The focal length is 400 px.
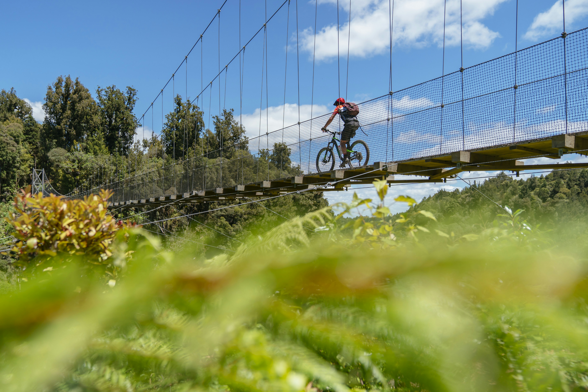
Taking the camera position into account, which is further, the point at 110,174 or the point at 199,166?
the point at 110,174

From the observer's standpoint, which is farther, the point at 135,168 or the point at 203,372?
the point at 135,168

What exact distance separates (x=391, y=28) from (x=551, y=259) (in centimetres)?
1115

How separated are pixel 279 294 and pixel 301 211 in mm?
14944

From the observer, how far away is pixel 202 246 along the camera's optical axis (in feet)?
3.10

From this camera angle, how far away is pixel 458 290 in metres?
0.50

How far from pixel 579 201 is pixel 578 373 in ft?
20.8

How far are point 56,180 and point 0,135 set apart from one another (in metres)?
5.43

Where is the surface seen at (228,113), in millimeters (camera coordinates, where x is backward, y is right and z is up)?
(-33344, -5469, 6915)

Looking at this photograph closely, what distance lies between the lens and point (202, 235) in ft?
3.39

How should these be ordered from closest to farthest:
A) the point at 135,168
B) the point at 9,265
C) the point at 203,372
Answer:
the point at 203,372
the point at 9,265
the point at 135,168

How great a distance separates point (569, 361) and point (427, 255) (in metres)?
0.19

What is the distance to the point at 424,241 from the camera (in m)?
0.70

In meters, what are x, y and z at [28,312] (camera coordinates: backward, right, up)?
(-0.50, -0.34, -0.15)

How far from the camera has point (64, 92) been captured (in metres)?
36.7

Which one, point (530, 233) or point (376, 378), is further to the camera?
point (530, 233)

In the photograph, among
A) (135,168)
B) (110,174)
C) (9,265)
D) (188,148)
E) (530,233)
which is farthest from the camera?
(110,174)

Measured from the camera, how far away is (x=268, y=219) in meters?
8.62

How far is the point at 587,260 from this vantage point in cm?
53

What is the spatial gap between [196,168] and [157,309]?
12.5 meters

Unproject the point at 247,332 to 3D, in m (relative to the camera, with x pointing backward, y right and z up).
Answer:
(-0.51, -0.06, -0.17)

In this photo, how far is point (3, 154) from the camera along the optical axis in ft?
108

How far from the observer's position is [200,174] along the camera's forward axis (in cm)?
1236
